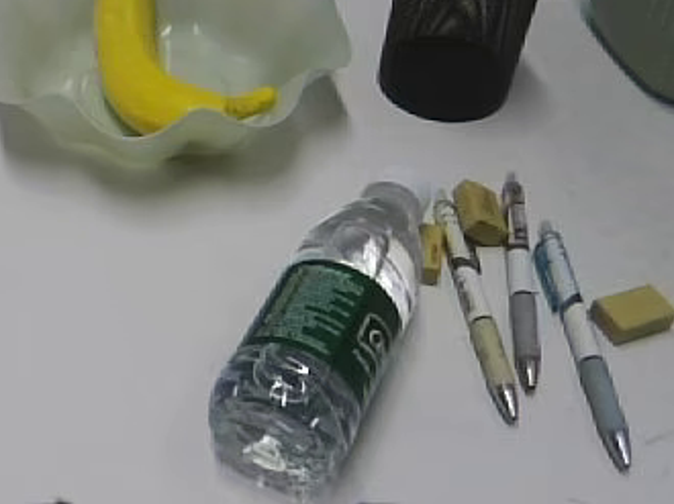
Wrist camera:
If the photo were cut along a vertical line running between the banana and the bottle at (291, 396), which piece would hold the bottle at (291, 396), the left or right one? Answer in JSON.
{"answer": "right"}
Tallying items from right to left across the image, does the bottle at (291, 396) get tallied before the banana? Answer in JSON.
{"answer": "yes"}
If the photo were rotated 90 degrees clockwise, which would be further left: the bottle at (291, 396) or the banana? Answer in JSON.
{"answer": "the bottle"}
